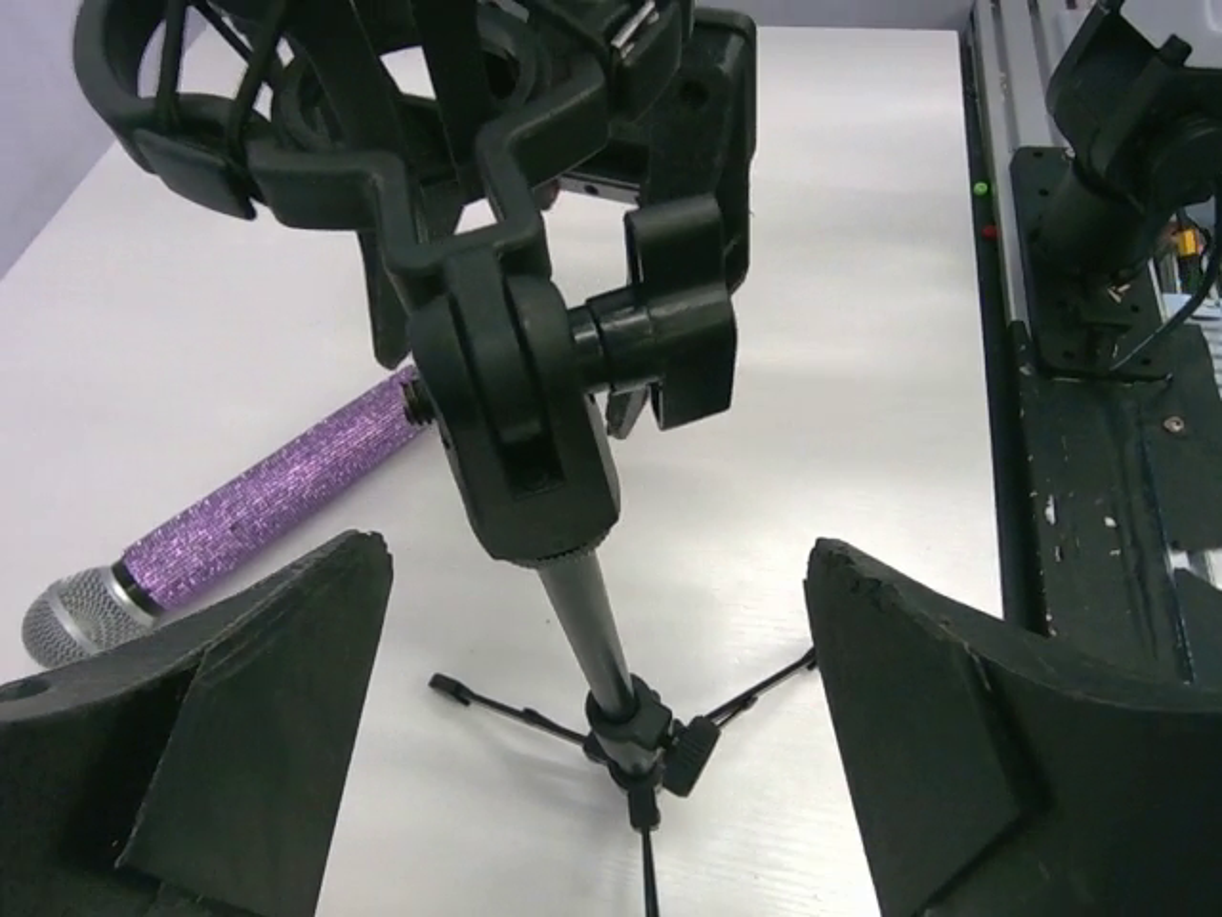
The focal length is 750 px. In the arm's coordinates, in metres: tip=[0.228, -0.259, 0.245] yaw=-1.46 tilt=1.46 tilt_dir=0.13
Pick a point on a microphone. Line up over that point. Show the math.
Microphone: pixel (104, 606)
Going straight down, the gripper lands at: (665, 775)
Gap right in the picture: about -0.268 m
Gap up in the picture: about 0.074 m
Picture right, in the arm's axes = (cos(yaw), sin(yaw)) = (cos(-1.46), sin(-1.46)) = (0.111, -0.994)
Picture up, in the arm's axes = (-sin(yaw), cos(yaw)) = (0.994, 0.111)
Move = gap right * picture right + gap up * picture up = -0.268 * (0.111, -0.994) + 0.074 * (0.994, 0.111) = (0.044, 0.275) m
New position = tip + move = (0.228, -0.259) + (0.044, 0.275) = (0.272, 0.016) m
Length of the move = sqrt(0.044^2 + 0.275^2) = 0.278 m
Lined up before moving (within 0.02 m)? 0.278 >= 0.02, so no
